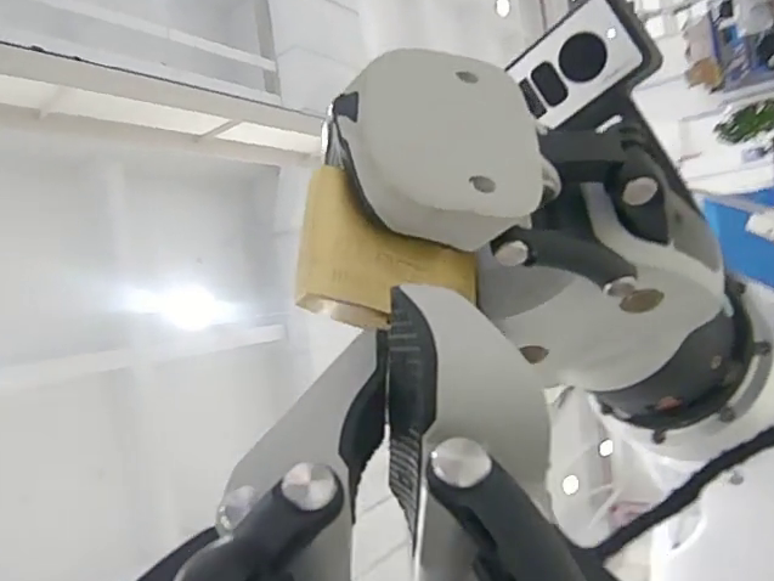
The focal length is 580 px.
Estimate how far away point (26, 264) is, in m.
3.033
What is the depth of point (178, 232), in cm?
364.6
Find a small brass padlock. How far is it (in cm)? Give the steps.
Pixel: (352, 266)
Opposite edges: (301, 231), (477, 292)
Size in the image = sqrt((477 - 301)^2 + (292 - 231)^2) = 186 px
True size ≈ 4.2 cm
Depth = focal length * true size / size in the image = 580 * 4.2 / 186 = 13.1 cm
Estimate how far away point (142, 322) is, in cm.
343.7
